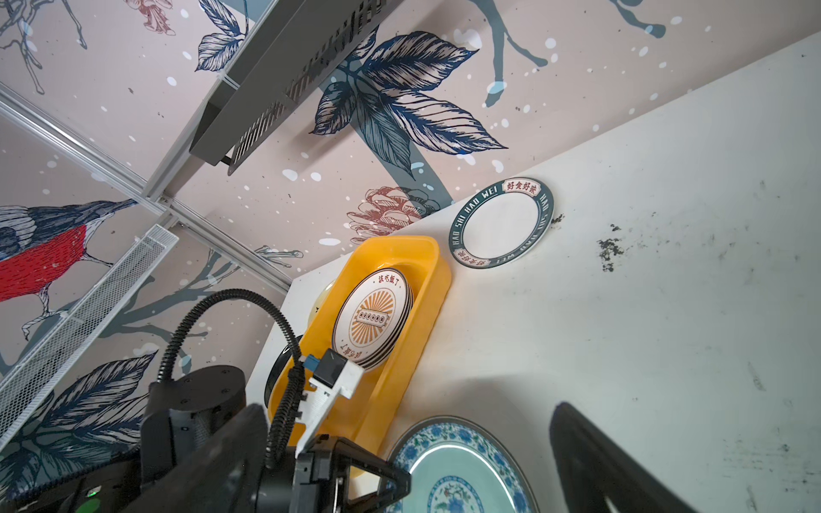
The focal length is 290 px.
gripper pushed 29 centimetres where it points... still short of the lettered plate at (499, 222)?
Yep
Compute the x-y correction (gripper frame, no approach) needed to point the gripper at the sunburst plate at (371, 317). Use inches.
Move 2.5 inches to the left and 9.7 inches down.
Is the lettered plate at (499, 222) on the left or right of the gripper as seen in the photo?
Should be right.
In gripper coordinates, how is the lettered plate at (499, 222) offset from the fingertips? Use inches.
The fingertips will meet the lettered plate at (499, 222) after a gripper-frame move of 6.3 inches to the right, 3.6 inches down and 15.7 inches forward.
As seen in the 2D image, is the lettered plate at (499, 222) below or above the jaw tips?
The lettered plate at (499, 222) appears above the jaw tips in the 2D image.
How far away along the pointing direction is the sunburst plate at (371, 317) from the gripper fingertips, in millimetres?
355 millimetres forward.
